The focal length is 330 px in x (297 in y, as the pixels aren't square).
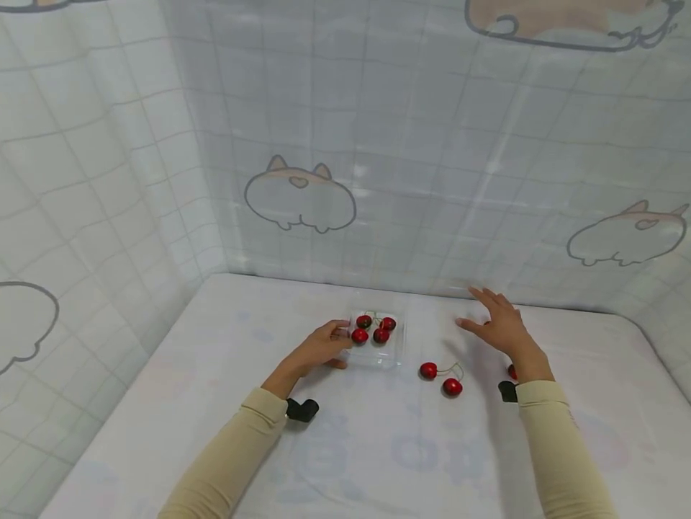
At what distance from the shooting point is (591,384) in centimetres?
59.3

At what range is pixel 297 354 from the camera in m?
0.550

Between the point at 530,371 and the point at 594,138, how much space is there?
14.95 inches

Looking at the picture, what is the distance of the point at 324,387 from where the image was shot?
60.0 centimetres

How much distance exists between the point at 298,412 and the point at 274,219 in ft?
1.269

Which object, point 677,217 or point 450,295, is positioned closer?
point 677,217

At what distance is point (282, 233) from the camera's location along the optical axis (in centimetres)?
69.8

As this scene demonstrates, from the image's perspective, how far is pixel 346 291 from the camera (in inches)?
29.91

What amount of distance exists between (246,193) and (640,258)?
0.769m

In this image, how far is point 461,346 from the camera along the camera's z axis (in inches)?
26.03

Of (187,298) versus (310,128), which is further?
(187,298)

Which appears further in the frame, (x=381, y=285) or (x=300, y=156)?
(x=381, y=285)

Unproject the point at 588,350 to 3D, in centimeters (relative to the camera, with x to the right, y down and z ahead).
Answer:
(49.7, 20.6, 65.0)

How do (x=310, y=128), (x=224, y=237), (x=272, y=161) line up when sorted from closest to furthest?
(x=310, y=128) → (x=272, y=161) → (x=224, y=237)

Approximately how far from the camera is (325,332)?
0.605 metres

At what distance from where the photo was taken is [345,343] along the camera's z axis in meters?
0.599

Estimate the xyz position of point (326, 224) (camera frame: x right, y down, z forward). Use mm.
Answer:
(-37, -76, 662)

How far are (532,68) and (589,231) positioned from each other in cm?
33.9

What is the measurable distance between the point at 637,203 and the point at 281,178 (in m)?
0.599

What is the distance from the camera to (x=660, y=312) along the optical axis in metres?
0.652

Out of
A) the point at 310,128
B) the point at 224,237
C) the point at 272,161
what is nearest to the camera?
the point at 310,128

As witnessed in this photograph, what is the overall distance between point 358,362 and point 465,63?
55.4 cm

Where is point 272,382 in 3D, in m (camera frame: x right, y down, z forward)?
(-0.107, 0.201, 0.504)
